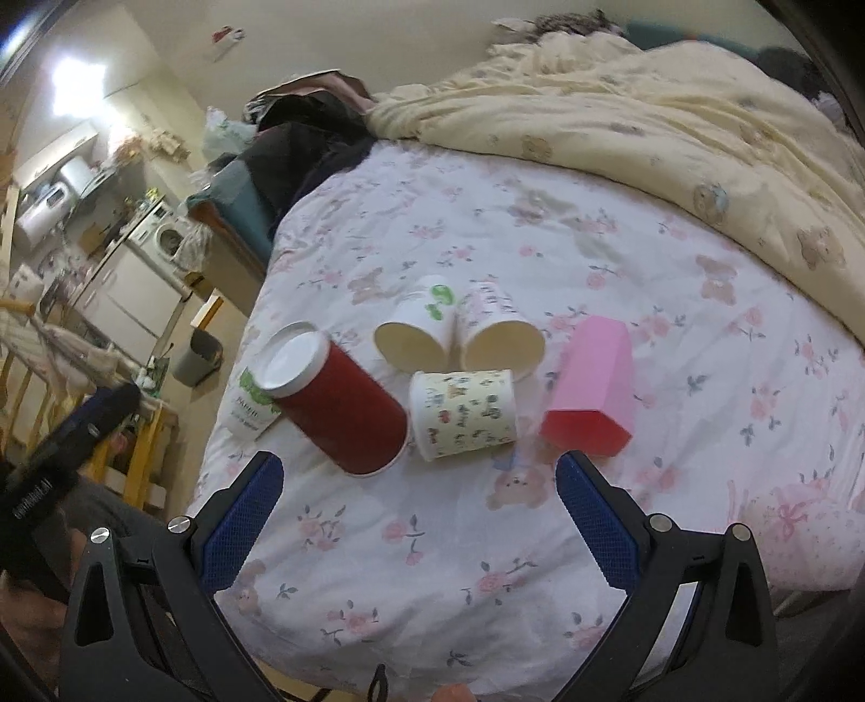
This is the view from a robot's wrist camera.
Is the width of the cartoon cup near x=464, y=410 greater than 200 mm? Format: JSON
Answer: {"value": false}
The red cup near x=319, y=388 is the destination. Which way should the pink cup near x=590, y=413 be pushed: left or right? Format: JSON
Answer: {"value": "left"}
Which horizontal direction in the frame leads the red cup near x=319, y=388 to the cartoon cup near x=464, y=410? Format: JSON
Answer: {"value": "right"}
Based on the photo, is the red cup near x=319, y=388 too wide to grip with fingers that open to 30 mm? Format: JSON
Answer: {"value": true}
